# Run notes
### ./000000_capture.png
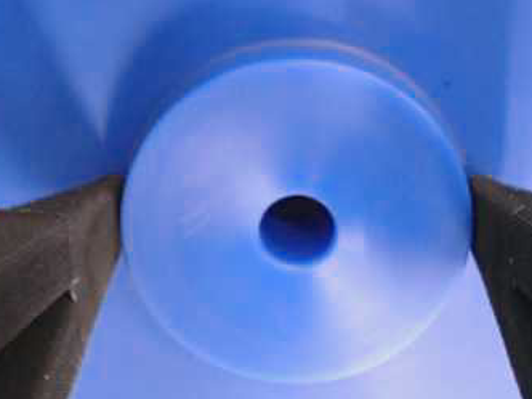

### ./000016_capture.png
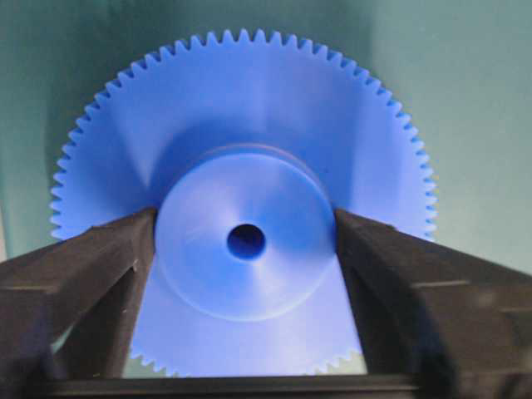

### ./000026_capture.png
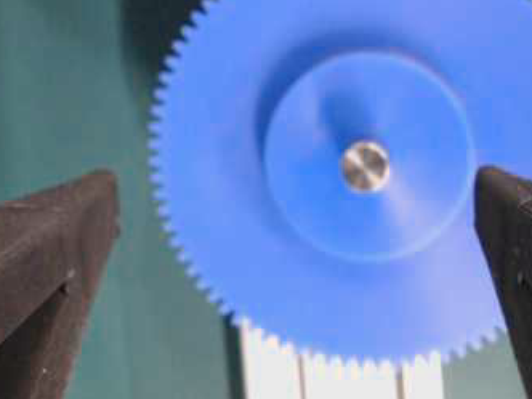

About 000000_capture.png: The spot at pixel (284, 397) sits 19.6 cm from the camera.
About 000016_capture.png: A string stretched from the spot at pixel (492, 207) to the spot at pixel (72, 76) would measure 15.8 cm.
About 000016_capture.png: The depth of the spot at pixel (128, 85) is 17.3 cm.
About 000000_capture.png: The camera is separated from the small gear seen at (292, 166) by 17.6 cm.
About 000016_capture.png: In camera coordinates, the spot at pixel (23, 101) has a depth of 17.9 cm.
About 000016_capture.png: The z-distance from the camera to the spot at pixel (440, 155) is 19.0 cm.
